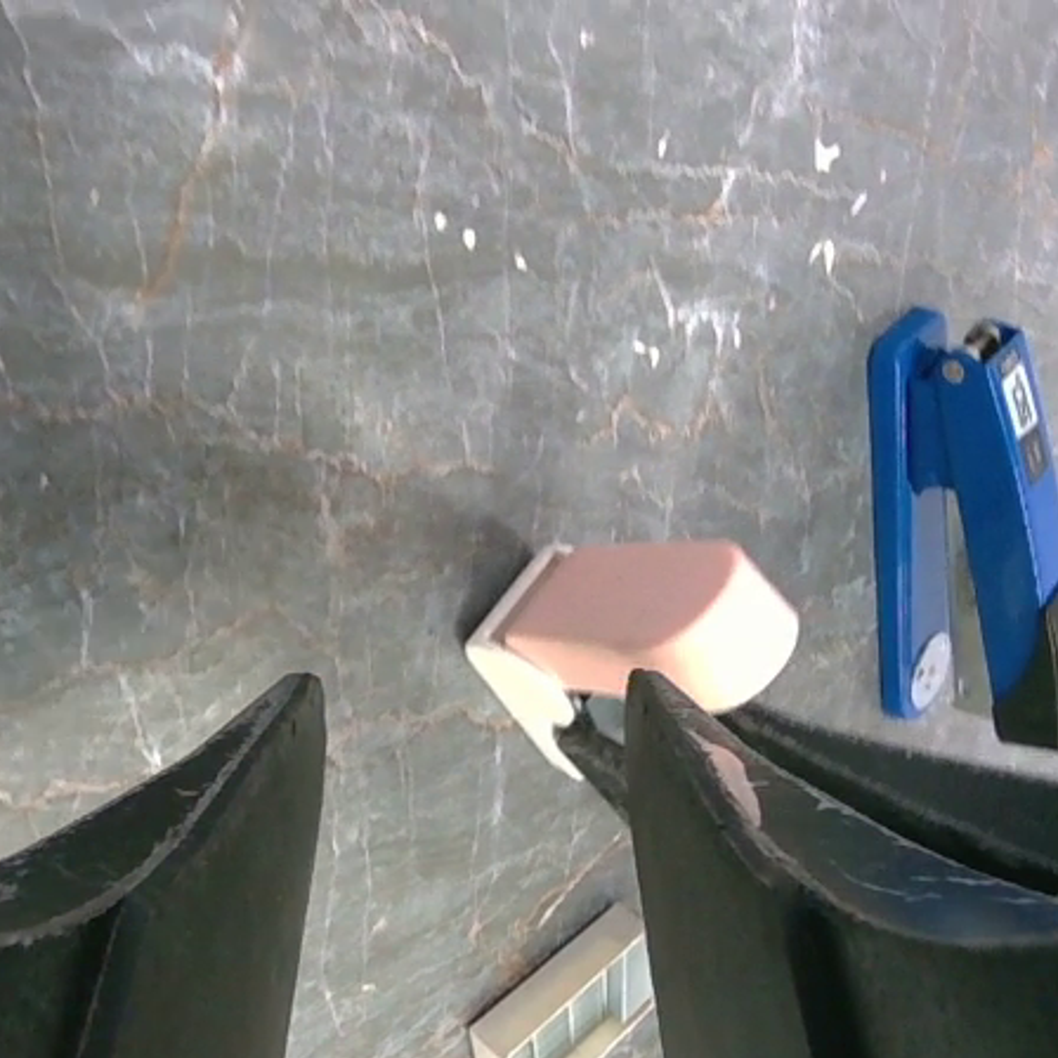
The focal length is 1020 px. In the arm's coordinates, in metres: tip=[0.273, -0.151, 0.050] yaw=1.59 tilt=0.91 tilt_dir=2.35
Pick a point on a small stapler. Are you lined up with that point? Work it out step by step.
Small stapler: at (957, 402)
Where the gripper would land if lowered straight down: (303, 622)
Gap right in the image ≈ 0.198 m
Gap up in the image ≈ 0.020 m
Image right, in the arm's axes = (cos(yaw), sin(yaw)) = (cos(1.59), sin(1.59)) = (-0.019, 1.000)
Image up, in the arm's axes = (-sin(yaw), cos(yaw)) = (-1.000, -0.019)
Move = gap right * image right + gap up * image up = 0.198 * (-0.019, 1.000) + 0.020 * (-1.000, -0.019) = (-0.024, 0.198) m
New position = tip + move = (0.273, -0.151) + (-0.024, 0.198) = (0.249, 0.047) m
Distance to move = sqrt((-0.024)^2 + 0.198^2) = 0.199 m
Lined up (within 0.02 m)? 0.199 >= 0.02, so no
